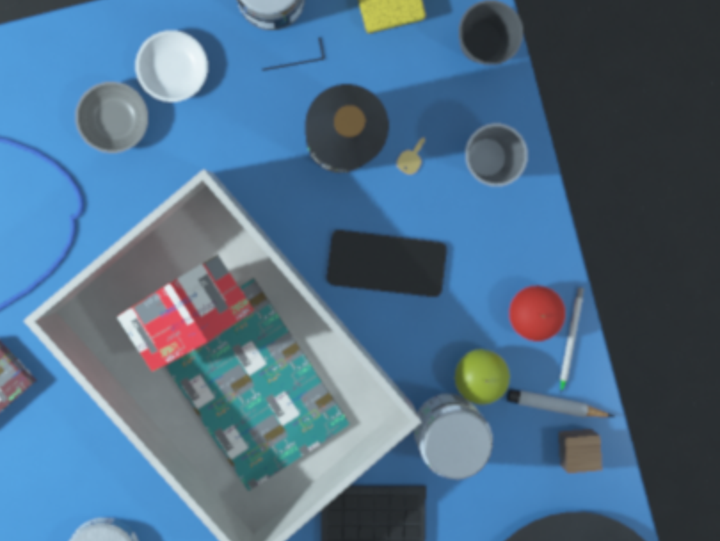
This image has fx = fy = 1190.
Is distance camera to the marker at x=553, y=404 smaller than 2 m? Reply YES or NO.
YES.

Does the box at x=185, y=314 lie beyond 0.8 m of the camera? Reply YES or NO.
YES.

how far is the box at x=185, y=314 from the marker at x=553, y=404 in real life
About 0.48 m.

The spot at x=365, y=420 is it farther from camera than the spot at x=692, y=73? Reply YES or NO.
NO.

